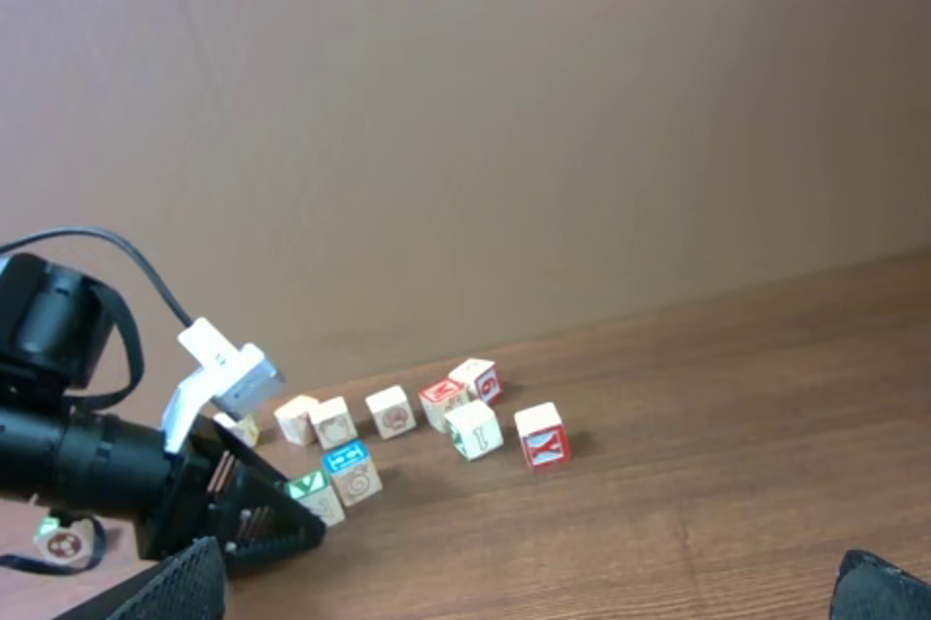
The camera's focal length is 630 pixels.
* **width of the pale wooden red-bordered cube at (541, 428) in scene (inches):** 1.3
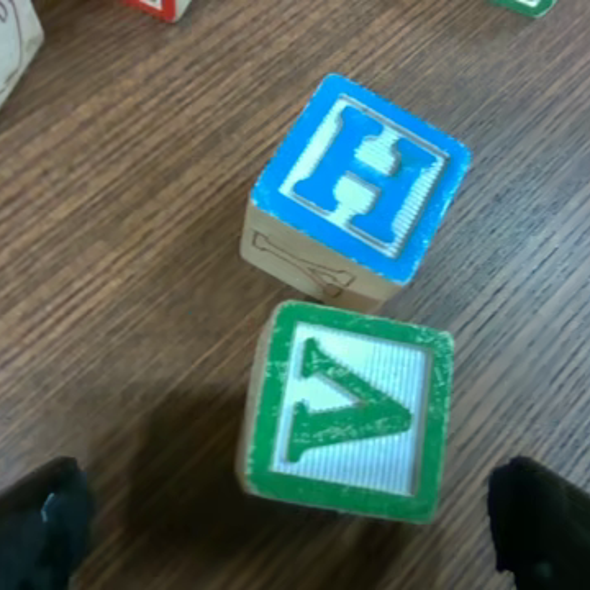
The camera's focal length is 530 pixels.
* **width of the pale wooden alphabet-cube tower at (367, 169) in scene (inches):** 1.1
